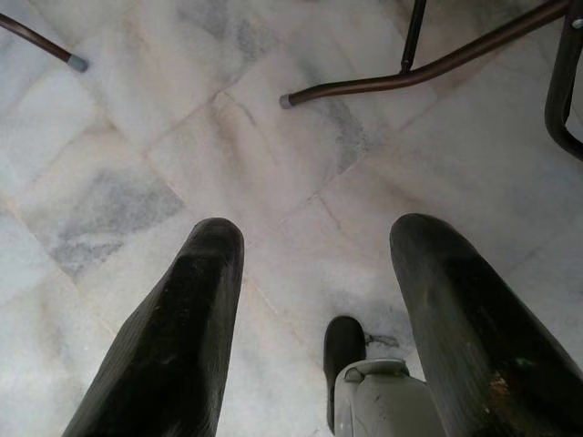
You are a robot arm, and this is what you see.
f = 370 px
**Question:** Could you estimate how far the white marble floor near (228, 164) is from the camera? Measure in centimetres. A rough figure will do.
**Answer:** 68 centimetres

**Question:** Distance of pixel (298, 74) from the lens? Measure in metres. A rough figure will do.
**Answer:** 0.70 metres

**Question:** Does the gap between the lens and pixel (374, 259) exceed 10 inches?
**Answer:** yes

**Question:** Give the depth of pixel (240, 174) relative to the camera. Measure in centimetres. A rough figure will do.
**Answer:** 68 centimetres

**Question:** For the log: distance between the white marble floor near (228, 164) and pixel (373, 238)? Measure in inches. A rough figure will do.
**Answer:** 11 inches

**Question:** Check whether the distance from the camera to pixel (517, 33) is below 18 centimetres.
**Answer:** no

